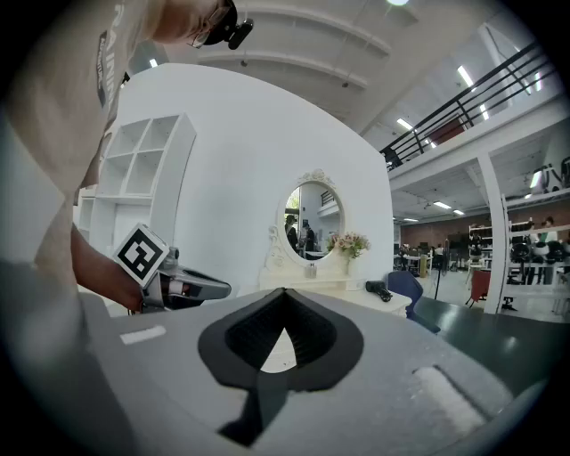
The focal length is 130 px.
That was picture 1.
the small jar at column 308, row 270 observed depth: 82.8 centimetres
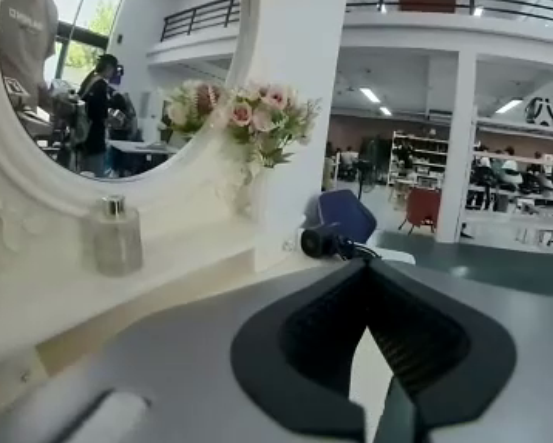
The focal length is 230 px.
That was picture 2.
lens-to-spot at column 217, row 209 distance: 54.0 centimetres
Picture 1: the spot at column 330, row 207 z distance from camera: 101.8 centimetres
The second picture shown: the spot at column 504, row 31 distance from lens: 115.9 centimetres
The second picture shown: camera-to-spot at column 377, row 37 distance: 210.3 centimetres
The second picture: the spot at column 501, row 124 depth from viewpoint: 177.4 centimetres
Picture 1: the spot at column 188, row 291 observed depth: 17.0 centimetres
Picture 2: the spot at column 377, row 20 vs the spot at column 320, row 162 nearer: the spot at column 320, row 162
